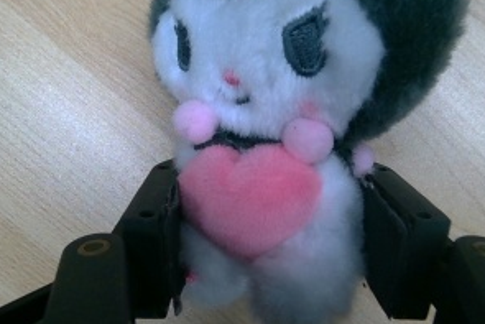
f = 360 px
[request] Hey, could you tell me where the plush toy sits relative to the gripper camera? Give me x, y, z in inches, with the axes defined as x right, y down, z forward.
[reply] [0.5, -0.9, 2.7]
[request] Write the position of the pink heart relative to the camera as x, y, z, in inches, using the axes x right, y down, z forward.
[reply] [0.1, 0.2, 2.8]
